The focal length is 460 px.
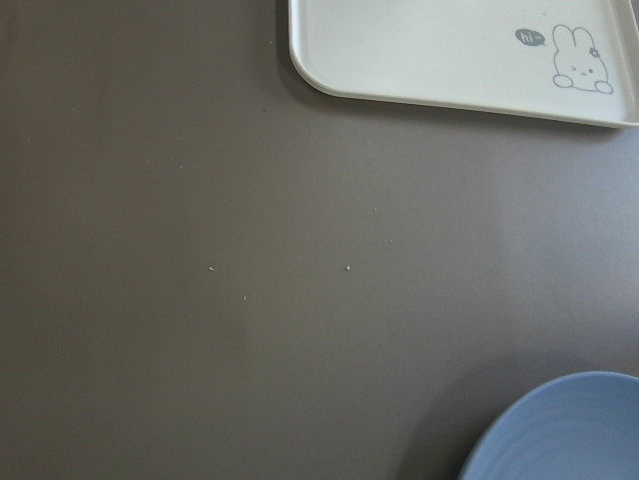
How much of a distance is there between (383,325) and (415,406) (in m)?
0.051

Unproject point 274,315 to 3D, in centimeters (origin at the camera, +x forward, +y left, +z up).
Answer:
(27.1, 2.7, -4.2)

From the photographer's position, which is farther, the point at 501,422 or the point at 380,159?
the point at 380,159

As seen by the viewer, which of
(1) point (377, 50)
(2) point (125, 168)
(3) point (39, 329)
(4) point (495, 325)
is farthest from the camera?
(1) point (377, 50)

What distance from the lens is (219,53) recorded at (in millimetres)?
307

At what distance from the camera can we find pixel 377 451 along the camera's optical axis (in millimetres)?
265

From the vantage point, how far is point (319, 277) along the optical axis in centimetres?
28.4

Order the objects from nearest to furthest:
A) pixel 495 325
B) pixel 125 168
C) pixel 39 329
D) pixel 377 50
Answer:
pixel 39 329
pixel 125 168
pixel 495 325
pixel 377 50

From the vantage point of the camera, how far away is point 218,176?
28.5cm

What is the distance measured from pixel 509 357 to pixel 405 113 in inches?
7.09

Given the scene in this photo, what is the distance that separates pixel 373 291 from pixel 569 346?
14.3 cm

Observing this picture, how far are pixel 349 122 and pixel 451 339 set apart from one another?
0.158 m

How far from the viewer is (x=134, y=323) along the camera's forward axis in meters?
0.251

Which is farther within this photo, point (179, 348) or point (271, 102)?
point (271, 102)

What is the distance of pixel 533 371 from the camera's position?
0.303m

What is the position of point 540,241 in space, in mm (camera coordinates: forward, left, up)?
(331, -157, 1)

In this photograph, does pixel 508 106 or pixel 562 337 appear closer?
pixel 562 337

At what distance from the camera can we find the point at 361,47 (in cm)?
33.4

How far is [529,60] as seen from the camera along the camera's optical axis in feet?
1.225

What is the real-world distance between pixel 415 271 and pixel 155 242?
0.528 ft

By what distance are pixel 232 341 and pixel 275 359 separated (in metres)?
0.026

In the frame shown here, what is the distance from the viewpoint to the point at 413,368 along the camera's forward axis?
0.283 metres

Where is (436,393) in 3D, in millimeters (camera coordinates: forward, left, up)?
(282, -71, -92)
